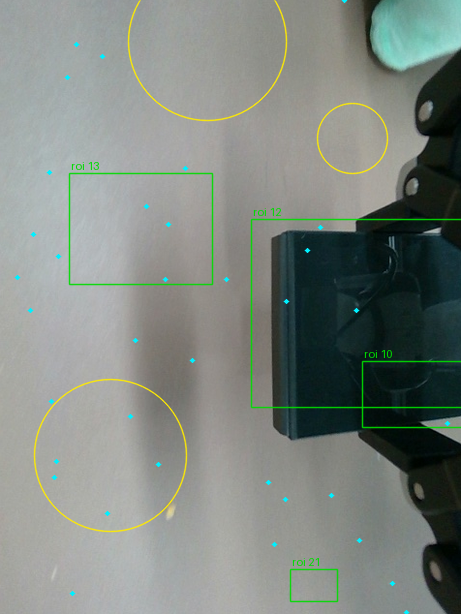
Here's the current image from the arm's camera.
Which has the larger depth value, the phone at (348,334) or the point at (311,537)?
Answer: point at (311,537)
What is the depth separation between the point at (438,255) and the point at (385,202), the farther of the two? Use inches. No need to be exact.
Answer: 4
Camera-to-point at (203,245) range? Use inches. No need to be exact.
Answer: 8
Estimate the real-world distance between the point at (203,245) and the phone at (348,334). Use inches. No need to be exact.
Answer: 4
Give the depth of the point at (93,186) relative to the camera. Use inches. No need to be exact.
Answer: 7
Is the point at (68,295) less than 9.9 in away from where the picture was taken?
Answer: yes
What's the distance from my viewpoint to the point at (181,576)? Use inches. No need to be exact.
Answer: 8
